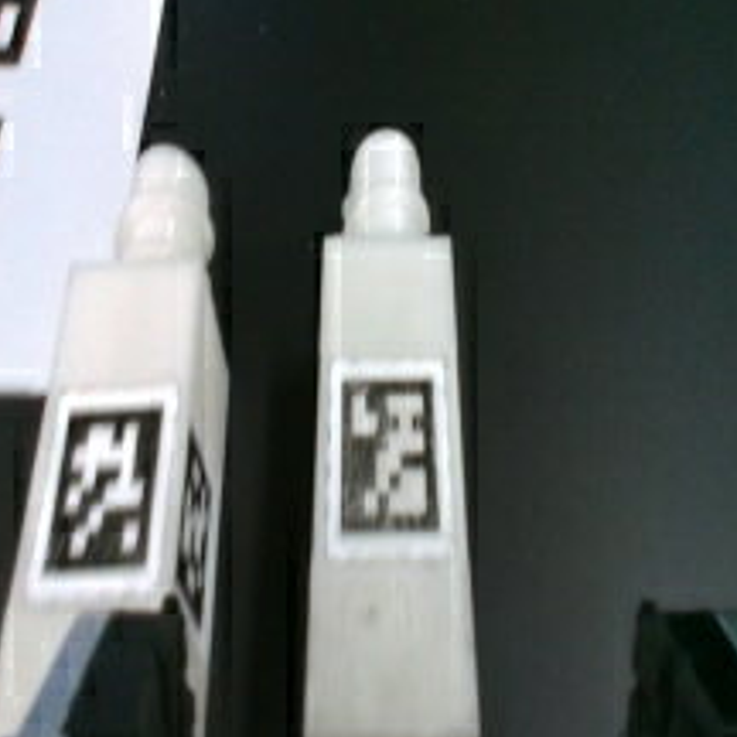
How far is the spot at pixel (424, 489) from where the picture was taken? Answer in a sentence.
Its depth is about 106 mm.
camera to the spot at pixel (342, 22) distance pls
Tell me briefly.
Close to 194 mm.
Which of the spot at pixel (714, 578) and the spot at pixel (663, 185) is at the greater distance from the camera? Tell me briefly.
The spot at pixel (663, 185), by depth.
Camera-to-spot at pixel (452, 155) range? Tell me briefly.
175 mm, roughly.
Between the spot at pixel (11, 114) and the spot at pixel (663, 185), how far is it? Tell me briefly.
Looks like 212 mm.
